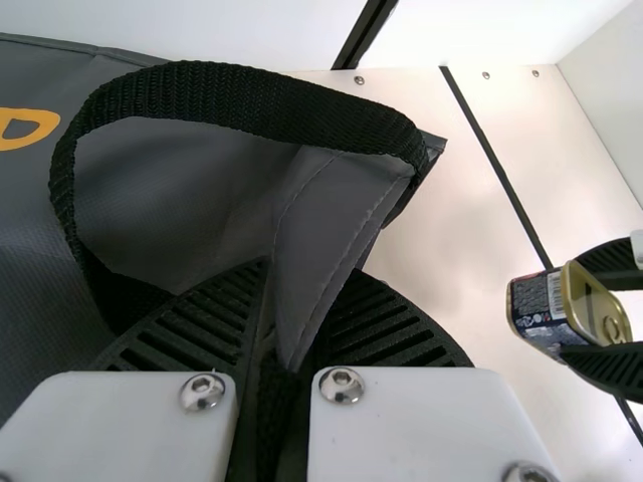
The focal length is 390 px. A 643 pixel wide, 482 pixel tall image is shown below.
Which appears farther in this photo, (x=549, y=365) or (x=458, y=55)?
(x=458, y=55)

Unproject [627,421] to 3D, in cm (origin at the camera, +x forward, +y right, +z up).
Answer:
(48.9, 38.5, -23.4)

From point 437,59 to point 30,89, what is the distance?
0.509 m

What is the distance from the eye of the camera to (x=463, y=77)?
0.613 metres

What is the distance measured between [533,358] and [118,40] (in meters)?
0.559

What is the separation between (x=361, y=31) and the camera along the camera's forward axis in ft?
1.521

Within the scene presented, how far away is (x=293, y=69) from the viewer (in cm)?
48.3

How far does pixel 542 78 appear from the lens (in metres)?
0.711

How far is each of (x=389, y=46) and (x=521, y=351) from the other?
0.416 metres

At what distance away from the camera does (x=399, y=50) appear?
1.730 feet

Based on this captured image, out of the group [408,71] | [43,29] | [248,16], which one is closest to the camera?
[43,29]

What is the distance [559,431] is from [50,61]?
632 mm

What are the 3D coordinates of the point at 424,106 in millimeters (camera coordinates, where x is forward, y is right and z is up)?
(552, 146, 181)

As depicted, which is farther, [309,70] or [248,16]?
[309,70]

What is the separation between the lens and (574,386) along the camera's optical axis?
474mm

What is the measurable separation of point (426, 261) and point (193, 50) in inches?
13.37

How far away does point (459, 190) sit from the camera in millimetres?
519

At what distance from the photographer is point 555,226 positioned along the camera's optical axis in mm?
572

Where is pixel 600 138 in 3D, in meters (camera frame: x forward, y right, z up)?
(0.720, 0.518, 0.180)

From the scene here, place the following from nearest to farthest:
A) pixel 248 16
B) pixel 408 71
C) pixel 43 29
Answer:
pixel 43 29
pixel 248 16
pixel 408 71

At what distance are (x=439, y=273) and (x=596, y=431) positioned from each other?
0.879ft

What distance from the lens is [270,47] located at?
0.434 metres

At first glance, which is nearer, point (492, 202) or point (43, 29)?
point (43, 29)
